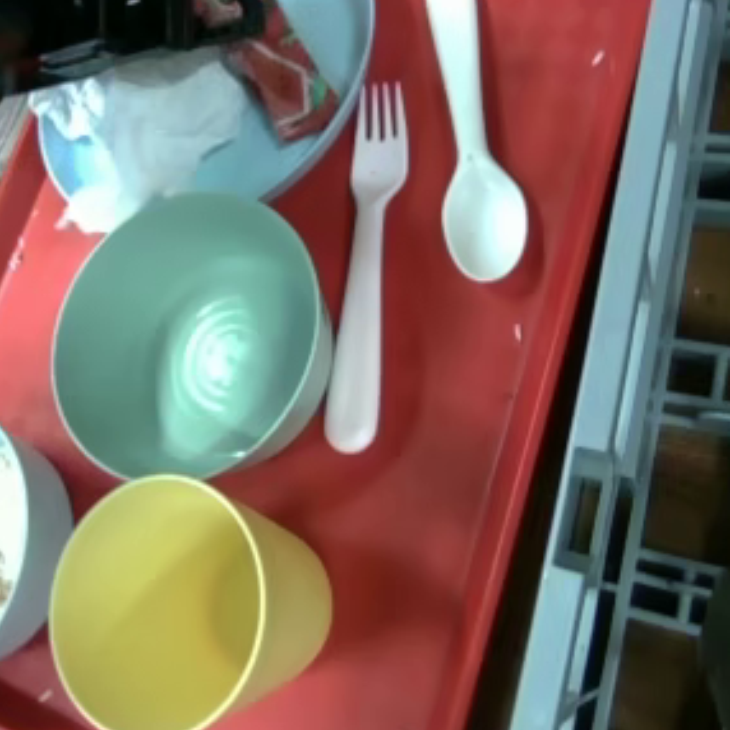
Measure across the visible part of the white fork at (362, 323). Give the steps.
Physical size ≈ 16.5 cm
Opposite edges: (348, 453), (389, 85)
Apparent size = √((389 − 348)² + (453 − 85)²) = 370 px
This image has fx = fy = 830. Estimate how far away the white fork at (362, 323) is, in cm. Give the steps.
Depth = focal length × physical size / apparent size = 830 × 16.5 / 370 = 37.0 cm
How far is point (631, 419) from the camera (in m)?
0.216
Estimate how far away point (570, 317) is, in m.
0.304
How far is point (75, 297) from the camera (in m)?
0.347
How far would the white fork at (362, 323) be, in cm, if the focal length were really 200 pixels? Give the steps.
Depth = focal length × physical size / apparent size = 200 × 16.5 / 370 = 8.9 cm
